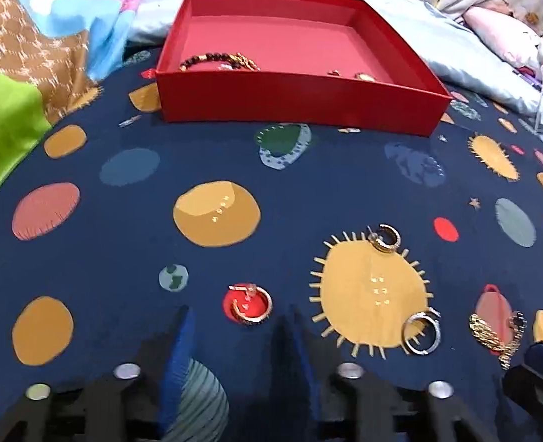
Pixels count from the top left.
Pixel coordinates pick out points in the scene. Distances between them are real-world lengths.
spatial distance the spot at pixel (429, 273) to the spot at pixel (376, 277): 3.5cm
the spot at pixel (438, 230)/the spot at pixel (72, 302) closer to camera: the spot at pixel (72, 302)
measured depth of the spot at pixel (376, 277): 14.8cm
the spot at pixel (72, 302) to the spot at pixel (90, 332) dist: 1.9cm
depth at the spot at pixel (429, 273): 15.4cm
